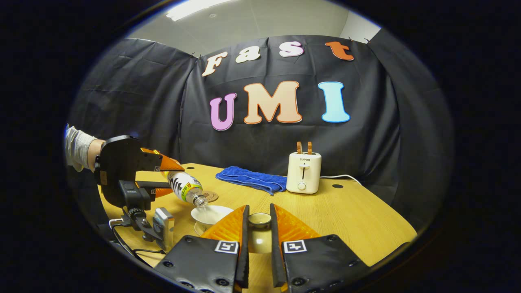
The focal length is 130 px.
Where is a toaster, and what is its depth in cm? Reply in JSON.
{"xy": [303, 173], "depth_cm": 44.6}
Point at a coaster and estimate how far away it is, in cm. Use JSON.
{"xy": [212, 195], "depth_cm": 40.3}
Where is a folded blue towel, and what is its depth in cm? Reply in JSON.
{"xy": [252, 179], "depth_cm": 56.1}
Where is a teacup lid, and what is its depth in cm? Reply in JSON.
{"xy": [259, 230], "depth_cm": 10.0}
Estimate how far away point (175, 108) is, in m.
1.087
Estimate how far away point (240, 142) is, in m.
0.901
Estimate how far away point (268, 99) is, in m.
0.806
